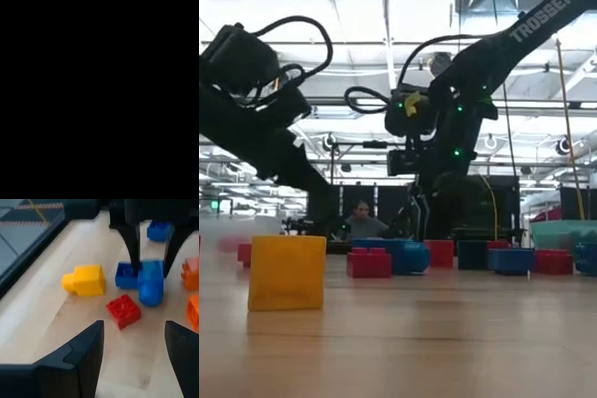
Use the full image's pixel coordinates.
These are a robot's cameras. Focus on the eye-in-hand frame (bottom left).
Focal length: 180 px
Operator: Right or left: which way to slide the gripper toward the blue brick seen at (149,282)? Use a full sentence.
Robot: In this image, the blue brick seen at (149,282) sits on the gripper's right.
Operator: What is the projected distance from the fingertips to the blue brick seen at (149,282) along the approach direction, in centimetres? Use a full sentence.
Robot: Depth-wise, along the approach, the blue brick seen at (149,282) lies in front of the fingers by 11.1 cm.
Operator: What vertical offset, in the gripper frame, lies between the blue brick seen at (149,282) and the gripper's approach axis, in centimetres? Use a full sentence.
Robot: In the tool frame, the blue brick seen at (149,282)'s up/down displacement from the approach line is 0.3 cm up.
